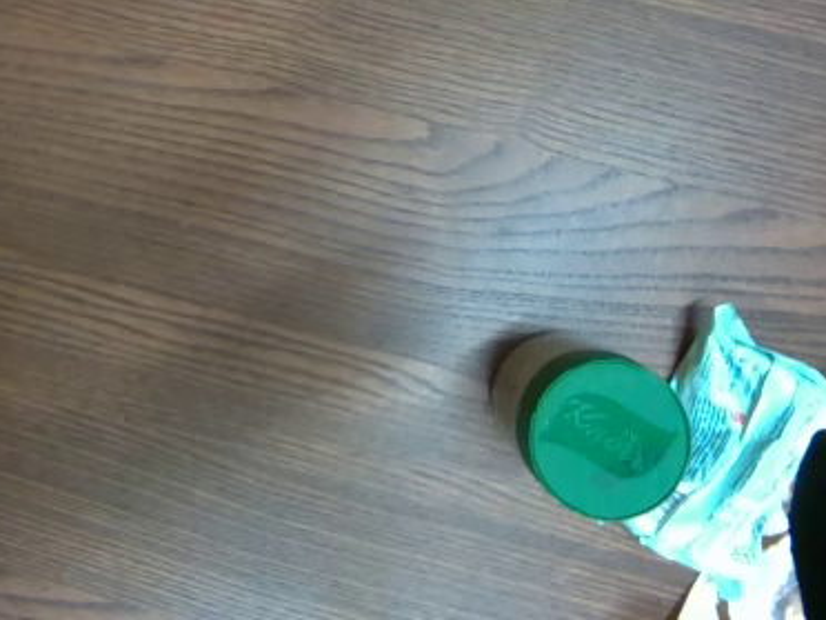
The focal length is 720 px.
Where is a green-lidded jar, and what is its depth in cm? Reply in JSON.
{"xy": [591, 412], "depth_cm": 29.1}
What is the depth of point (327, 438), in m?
0.38
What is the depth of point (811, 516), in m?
0.09
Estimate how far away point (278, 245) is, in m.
0.38
